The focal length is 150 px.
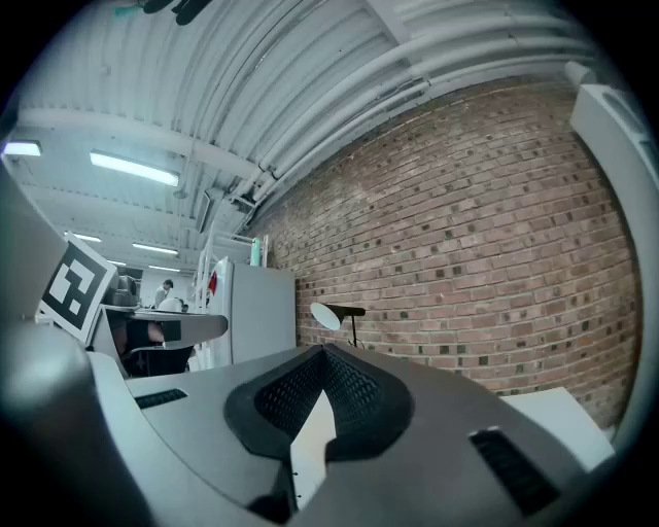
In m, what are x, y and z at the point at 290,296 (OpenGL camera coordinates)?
(-0.286, -0.240, -1.157)

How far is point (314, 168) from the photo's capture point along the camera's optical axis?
4.672ft

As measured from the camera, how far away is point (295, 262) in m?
1.369

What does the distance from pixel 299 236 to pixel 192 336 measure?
131.5 cm

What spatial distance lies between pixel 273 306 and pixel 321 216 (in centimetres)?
78.2

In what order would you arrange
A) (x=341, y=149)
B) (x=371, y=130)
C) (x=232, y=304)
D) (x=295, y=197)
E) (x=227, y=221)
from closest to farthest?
(x=232, y=304) → (x=371, y=130) → (x=341, y=149) → (x=295, y=197) → (x=227, y=221)

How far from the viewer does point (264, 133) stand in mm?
1237

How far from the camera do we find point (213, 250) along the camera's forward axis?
1.463 m

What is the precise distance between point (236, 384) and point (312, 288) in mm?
1132

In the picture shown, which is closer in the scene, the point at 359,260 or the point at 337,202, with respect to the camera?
the point at 359,260

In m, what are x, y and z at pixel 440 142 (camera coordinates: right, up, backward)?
(0.667, 0.735, -0.660)

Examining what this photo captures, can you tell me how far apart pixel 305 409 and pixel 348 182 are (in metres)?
1.252

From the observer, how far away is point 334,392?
9.0 cm

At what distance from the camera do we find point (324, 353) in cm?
10.2

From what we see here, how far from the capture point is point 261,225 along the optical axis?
203.3 cm

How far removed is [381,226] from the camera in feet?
2.852

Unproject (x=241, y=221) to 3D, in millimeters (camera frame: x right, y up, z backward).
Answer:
(-1339, 677, -2169)

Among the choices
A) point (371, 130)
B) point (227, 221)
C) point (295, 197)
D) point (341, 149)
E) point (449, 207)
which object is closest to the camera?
point (449, 207)

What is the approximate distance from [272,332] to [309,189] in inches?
50.49

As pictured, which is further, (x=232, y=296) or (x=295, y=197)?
(x=295, y=197)

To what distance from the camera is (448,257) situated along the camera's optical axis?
615 mm

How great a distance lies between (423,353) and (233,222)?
107.05 inches

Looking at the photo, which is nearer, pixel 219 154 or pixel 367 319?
pixel 367 319
